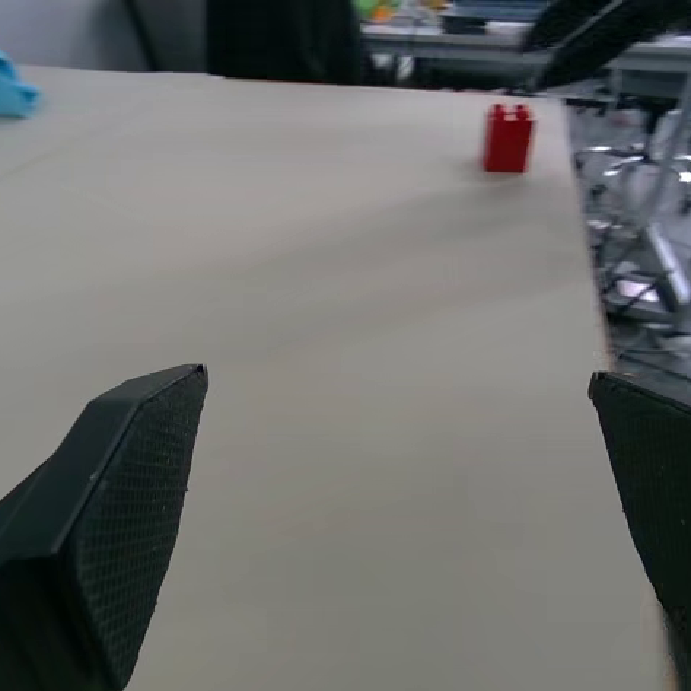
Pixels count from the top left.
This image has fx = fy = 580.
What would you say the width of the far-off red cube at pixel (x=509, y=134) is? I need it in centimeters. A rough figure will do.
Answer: ~4 centimeters.
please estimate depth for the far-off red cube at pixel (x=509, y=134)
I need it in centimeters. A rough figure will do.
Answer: ~43 centimeters.
